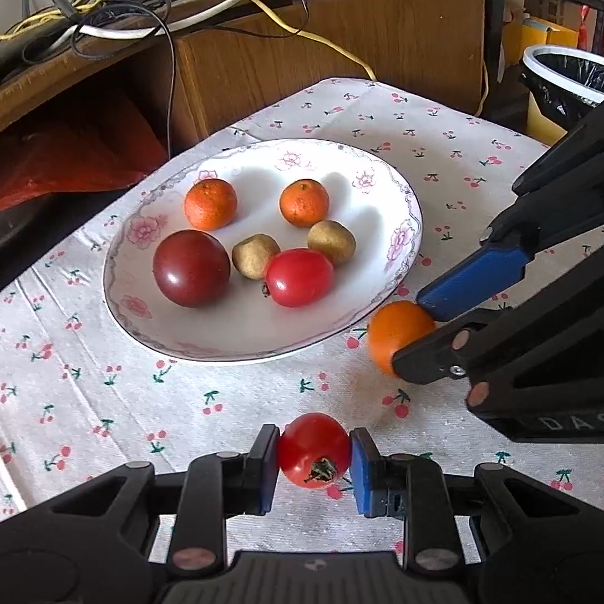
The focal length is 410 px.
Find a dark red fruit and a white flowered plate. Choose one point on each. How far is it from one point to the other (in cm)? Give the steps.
Dark red fruit: at (193, 266), depth ≈ 19.5 cm
White flowered plate: at (242, 329), depth ≈ 20.5 cm
Difference in the image plane ≈ 3.9 cm
Depth difference = 20.5 - 19.5 = 1.0 cm
Distance = √(difference in the image plane² + depth difference²) = √(3.9² + 1.0²) = 4.0 cm
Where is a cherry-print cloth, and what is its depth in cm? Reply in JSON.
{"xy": [41, 396], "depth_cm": 20.0}
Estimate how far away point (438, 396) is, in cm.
18.0
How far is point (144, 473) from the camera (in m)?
0.088
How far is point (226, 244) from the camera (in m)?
0.245
